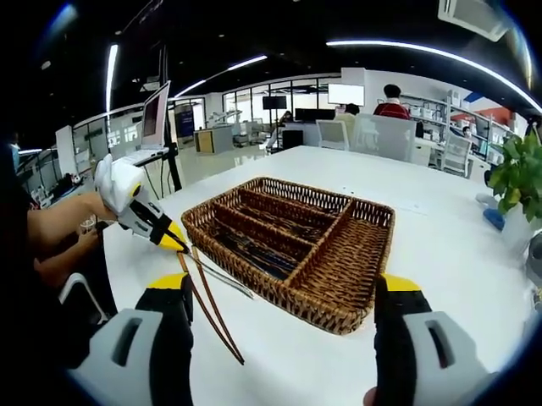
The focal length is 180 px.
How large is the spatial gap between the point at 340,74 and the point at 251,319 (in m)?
5.733

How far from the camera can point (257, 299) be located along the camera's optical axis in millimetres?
212

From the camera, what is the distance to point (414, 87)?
9.437 feet

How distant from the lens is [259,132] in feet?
16.630

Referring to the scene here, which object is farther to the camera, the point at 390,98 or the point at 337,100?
the point at 337,100

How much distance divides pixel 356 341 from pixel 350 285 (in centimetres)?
8.5

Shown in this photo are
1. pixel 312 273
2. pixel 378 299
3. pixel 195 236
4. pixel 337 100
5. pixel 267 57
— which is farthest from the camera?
pixel 267 57

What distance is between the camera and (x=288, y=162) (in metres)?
0.776

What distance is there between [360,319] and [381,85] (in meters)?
5.262

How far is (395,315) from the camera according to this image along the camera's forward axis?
2.33 inches

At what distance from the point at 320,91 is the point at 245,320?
18.763ft

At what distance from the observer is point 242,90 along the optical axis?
5.118m

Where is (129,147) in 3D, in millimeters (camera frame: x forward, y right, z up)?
(3491, -4151, 1425)

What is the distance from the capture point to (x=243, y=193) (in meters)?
0.425

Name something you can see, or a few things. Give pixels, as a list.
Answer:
- basket (338, 306)

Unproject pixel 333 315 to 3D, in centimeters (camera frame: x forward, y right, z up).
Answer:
(14.4, 5.3, -11.5)

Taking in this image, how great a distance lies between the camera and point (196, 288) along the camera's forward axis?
223 mm
